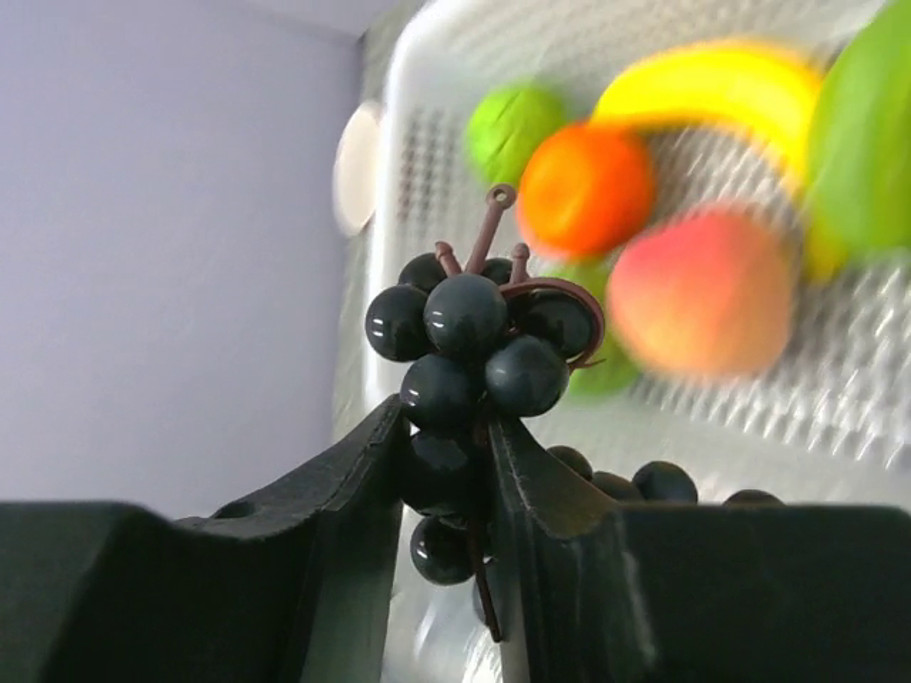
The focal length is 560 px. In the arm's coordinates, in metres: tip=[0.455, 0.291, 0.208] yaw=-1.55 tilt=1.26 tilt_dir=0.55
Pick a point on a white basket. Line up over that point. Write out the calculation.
White basket: pixel (789, 433)
Going straight down, the gripper lands at: (806, 401)
Offset right in the image ≈ -0.009 m
Offset up in the image ≈ -0.015 m
Image right, in the arm's axes = (cos(yaw), sin(yaw)) = (cos(-1.55), sin(-1.55)) = (0.021, -1.000)
Image up, in the arm's axes = (-sin(yaw), cos(yaw)) = (1.000, 0.021)
Move = offset right × image right + offset up × image up = -0.009 × (0.021, -1.000) + (-0.015) × (1.000, 0.021) = (-0.015, 0.009) m
Target = tip + move = (0.455, 0.291) + (-0.015, 0.009) = (0.440, 0.300) m
Length of the move = √((-0.015)² + 0.009²) = 0.017 m
Lined up to begin with (within 0.02 m)? 0.017 < 0.02, so yes
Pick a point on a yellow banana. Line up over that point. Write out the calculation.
Yellow banana: pixel (755, 88)
Going straight down, the gripper lands at: (806, 401)
Offset right in the image ≈ 0.006 m (as if seen from straight overhead; perspective puts the point's pixel left of the landing spot)
Offset up in the image ≈ 0.130 m
Image right, in the arm's axes = (cos(yaw), sin(yaw)) = (cos(-1.55), sin(-1.55)) = (0.021, -1.000)
Image up, in the arm's axes = (-sin(yaw), cos(yaw)) = (1.000, 0.021)
Move = offset right × image right + offset up × image up = 0.006 × (0.021, -1.000) + 0.130 × (1.000, 0.021) = (0.130, -0.003) m
Target = tip + move = (0.455, 0.291) + (0.130, -0.003) = (0.585, 0.288) m
Length of the move = √(0.130² + (-0.003)²) = 0.130 m
Lined up to begin with (within 0.02 m)? 0.130 ≥ 0.02, so no
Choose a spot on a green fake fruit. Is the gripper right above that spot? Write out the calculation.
Green fake fruit: pixel (517, 117)
Going straight down, the gripper lands at: (806, 401)
Offset right in the image ≈ -0.121 m
Offset up in the image ≈ 0.165 m
Image right, in the arm's axes = (cos(yaw), sin(yaw)) = (cos(-1.55), sin(-1.55)) = (0.021, -1.000)
Image up, in the arm's axes = (-sin(yaw), cos(yaw)) = (1.000, 0.021)
Move = offset right × image right + offset up × image up = -0.121 × (0.021, -1.000) + 0.165 × (1.000, 0.021) = (0.162, 0.124) m
Target = tip + move = (0.455, 0.291) + (0.162, 0.124) = (0.617, 0.415) m
Length of the move = √(0.162² + 0.124²) = 0.204 m
Lined up (within 0.02 m)? 0.204 ≥ 0.02, so no
